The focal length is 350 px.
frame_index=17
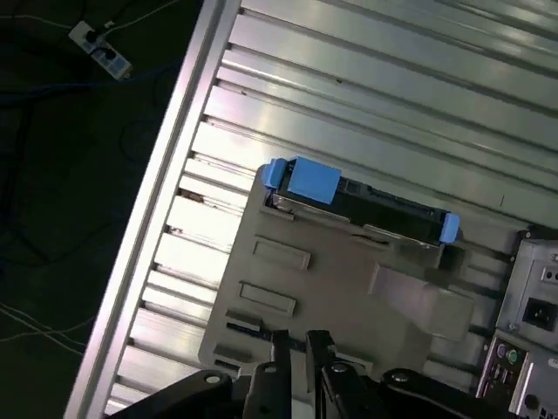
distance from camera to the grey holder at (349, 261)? 343 mm
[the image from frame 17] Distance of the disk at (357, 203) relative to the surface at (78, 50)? 1338 mm
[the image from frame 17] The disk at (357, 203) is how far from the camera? 198 mm
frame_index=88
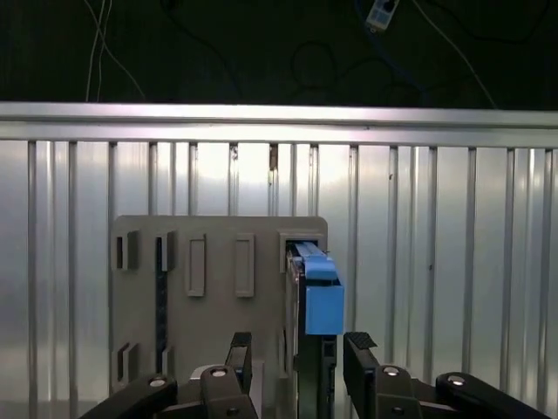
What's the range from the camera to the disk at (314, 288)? 185 mm
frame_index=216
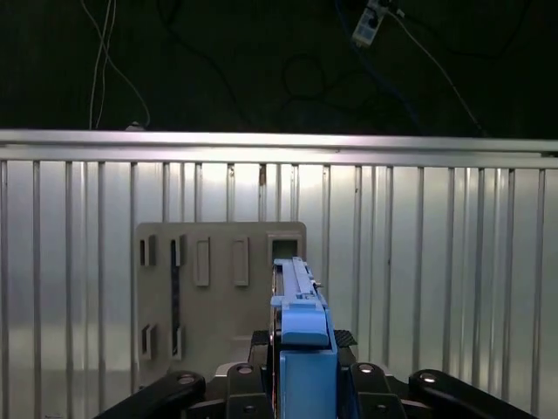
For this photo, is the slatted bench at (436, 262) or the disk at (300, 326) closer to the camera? the disk
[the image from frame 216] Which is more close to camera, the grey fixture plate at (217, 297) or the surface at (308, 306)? the surface at (308, 306)
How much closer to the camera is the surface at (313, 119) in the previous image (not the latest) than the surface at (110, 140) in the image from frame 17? 830 mm
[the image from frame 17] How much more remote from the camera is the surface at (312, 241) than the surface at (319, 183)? 148 mm
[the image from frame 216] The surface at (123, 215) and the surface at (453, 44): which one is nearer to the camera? the surface at (123, 215)
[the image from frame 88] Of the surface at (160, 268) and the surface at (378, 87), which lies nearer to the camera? the surface at (160, 268)
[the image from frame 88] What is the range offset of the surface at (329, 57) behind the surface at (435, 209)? 808 mm
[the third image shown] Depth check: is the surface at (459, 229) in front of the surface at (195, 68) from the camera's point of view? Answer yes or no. yes
